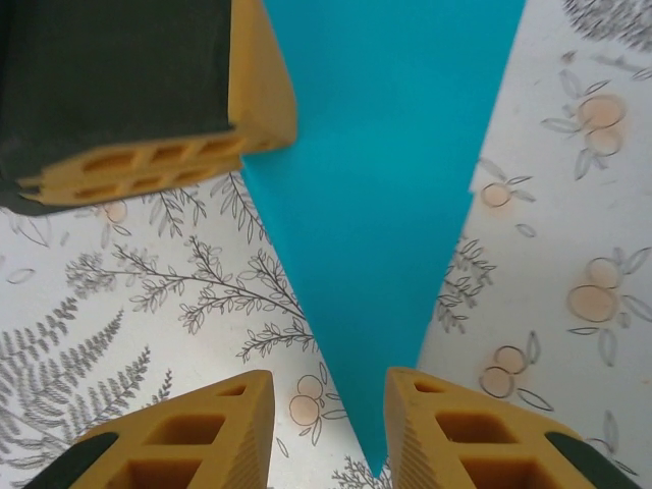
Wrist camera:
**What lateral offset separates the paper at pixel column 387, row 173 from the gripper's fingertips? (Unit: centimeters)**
Roughly 2.0 centimeters to the right for the paper at pixel column 387, row 173.

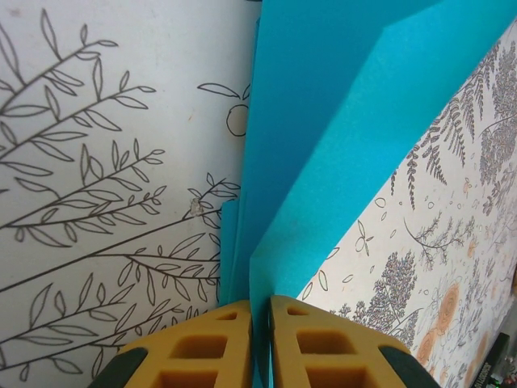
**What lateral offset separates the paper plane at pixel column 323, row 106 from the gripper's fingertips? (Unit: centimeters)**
Roughly 1.4 centimeters to the right for the paper plane at pixel column 323, row 106.

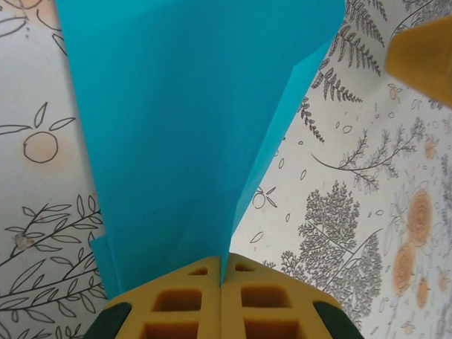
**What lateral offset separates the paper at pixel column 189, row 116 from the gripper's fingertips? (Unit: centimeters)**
Roughly 1.1 centimeters to the left for the paper at pixel column 189, row 116.

